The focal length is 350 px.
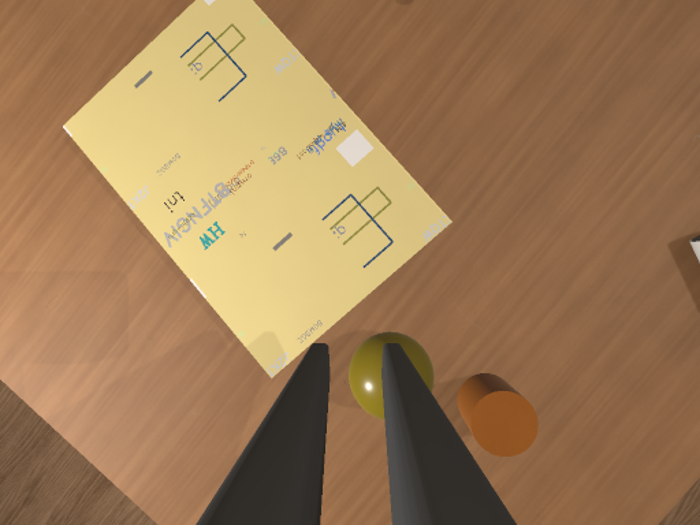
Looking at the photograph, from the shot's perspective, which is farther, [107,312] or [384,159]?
[107,312]

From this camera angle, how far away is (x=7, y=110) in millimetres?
221

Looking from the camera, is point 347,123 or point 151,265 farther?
point 151,265

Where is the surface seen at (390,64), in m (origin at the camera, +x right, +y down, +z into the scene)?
(0.023, -0.113, 0.204)

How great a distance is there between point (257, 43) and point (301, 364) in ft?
0.58

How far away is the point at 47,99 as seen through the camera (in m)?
0.22

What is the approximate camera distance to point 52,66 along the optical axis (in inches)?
8.64

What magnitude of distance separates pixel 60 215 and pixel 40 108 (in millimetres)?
68

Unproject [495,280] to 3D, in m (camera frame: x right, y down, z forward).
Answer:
(0.081, 0.010, 0.197)

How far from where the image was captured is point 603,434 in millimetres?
192

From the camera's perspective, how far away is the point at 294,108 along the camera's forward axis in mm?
190

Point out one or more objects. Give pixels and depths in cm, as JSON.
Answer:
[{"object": "cap", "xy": [496, 414], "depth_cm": 16.8}, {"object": "book", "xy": [254, 177], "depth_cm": 19.1}, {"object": "ball", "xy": [371, 369], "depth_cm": 16.3}]

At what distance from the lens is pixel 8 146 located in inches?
8.69

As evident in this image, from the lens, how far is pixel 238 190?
0.628ft

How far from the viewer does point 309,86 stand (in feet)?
0.62

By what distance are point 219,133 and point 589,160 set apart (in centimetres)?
20.3

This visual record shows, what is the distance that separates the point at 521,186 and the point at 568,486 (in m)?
0.17
